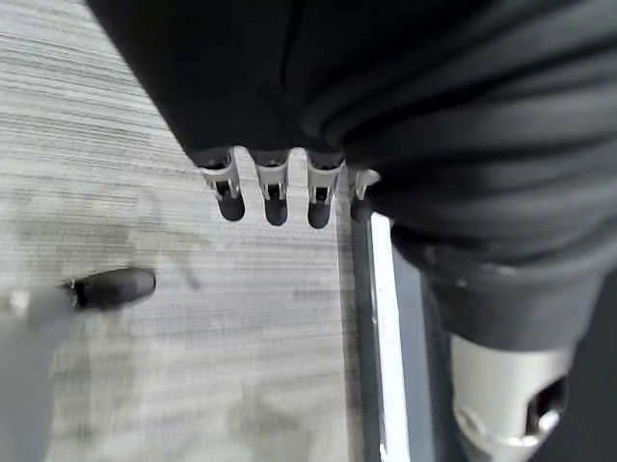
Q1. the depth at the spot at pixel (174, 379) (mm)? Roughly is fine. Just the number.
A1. 522

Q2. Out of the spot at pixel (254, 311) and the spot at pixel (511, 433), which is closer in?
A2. spot at pixel (511, 433)

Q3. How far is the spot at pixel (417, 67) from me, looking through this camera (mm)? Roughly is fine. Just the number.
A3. 45

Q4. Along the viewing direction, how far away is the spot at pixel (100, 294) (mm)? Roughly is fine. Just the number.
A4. 465

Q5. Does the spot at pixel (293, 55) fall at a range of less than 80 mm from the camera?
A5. Yes.

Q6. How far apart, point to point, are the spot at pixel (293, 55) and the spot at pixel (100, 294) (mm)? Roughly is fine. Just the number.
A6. 537

